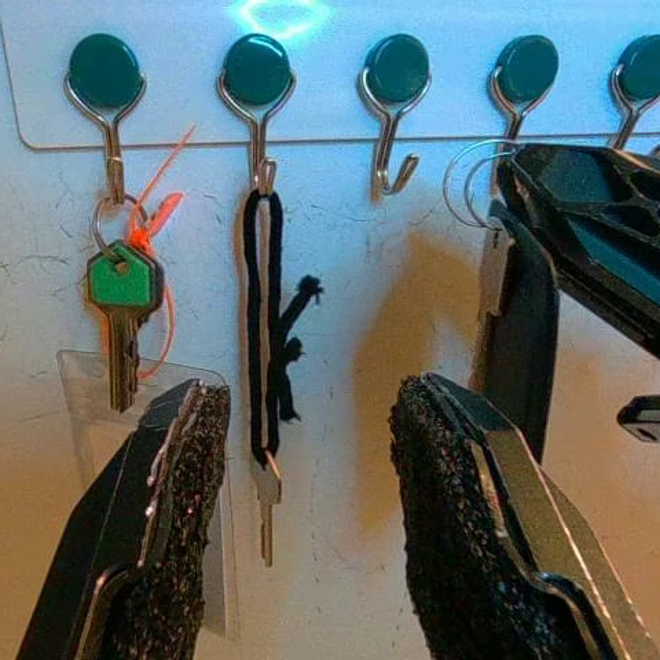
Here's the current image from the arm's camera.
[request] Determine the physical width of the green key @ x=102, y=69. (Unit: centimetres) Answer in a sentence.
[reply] The physical width of the green key @ x=102, y=69 comes out to 1.4 cm.
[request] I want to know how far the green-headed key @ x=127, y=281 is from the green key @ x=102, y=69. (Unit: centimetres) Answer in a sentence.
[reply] A string stretched from the green-headed key @ x=127, y=281 to the green key @ x=102, y=69 would measure 4.5 cm.
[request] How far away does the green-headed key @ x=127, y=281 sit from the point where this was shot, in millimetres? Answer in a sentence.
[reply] From the lens, the green-headed key @ x=127, y=281 is about 127 mm away.
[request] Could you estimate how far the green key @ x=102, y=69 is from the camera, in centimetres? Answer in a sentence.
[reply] The z-distance from the camera to the green key @ x=102, y=69 is 11.7 cm.
